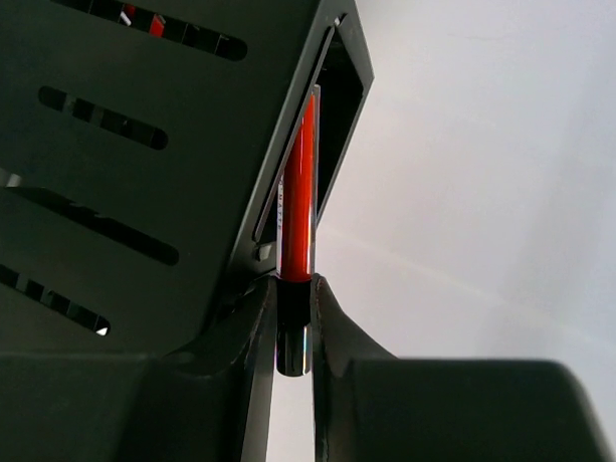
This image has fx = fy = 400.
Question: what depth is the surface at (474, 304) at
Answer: 44.5 cm

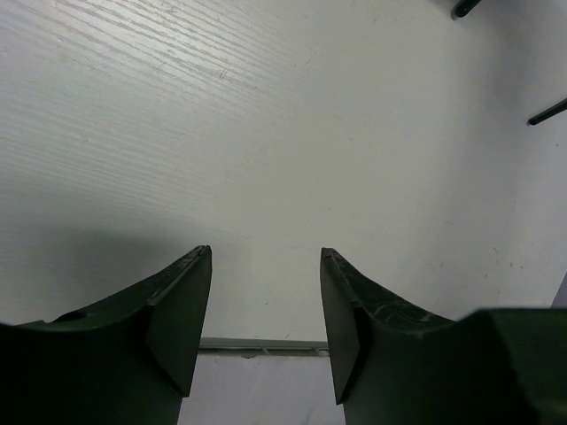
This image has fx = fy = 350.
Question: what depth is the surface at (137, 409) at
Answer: 7.7 cm

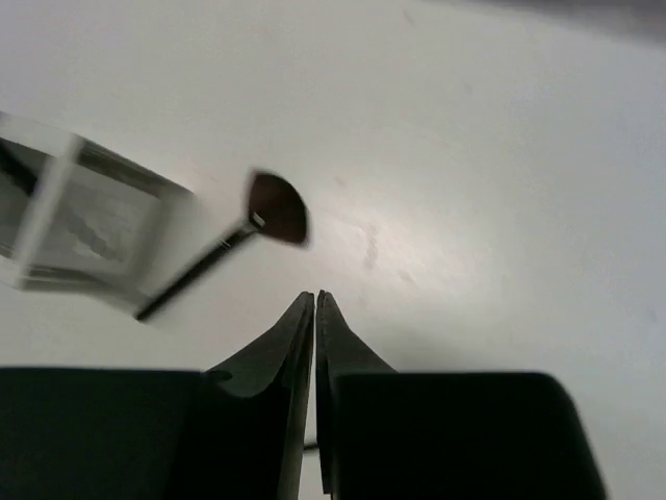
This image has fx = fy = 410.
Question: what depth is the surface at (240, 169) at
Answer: 37.7 cm

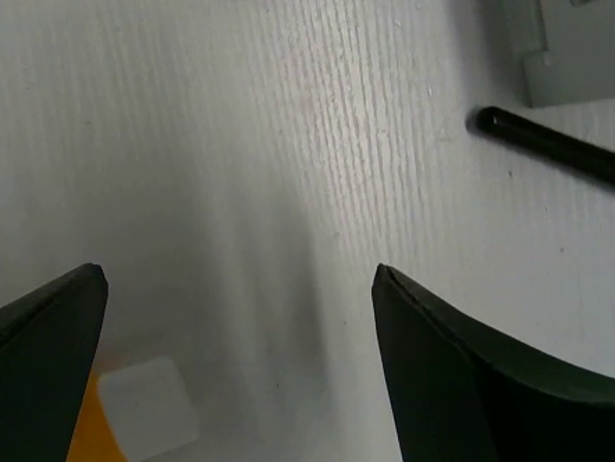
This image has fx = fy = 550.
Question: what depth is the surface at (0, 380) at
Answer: 8.7 cm

